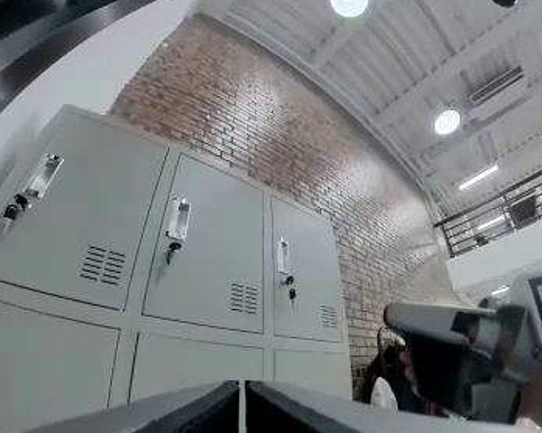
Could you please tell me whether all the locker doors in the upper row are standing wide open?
No, they are closed.

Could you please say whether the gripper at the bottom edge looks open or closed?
It looks closed.

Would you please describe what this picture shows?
It shows a low-angle view of grey metal lockers with keys in their locks against a tall brick wall, beneath a high white ceiling with lights, with a dark device at the right.

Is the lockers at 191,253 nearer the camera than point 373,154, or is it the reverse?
lockers at 191,253

